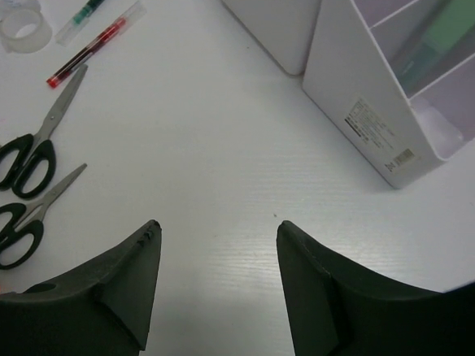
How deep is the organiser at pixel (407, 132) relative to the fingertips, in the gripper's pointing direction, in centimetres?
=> Approx. 9.4 centimetres.
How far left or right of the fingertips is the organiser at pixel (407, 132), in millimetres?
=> About 136 millimetres to the right.
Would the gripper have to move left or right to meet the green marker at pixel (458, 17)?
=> For the green marker at pixel (458, 17), it's right.
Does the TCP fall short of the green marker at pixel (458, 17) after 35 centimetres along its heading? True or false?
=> False.
